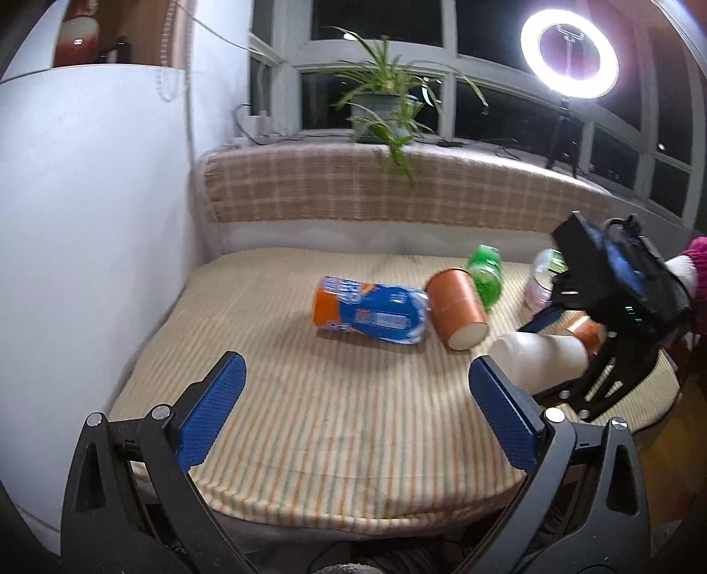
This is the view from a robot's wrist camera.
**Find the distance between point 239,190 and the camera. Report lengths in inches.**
Depth: 18.4 inches.

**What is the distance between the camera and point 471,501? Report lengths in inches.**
Estimated at 6.5 inches.

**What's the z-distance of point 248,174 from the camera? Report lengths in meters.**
0.450 meters, roughly.

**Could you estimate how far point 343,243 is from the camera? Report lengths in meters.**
Looks like 0.531 meters.

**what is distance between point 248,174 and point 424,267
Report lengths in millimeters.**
Just about 368 millimeters.

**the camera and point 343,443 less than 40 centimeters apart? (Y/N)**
Y

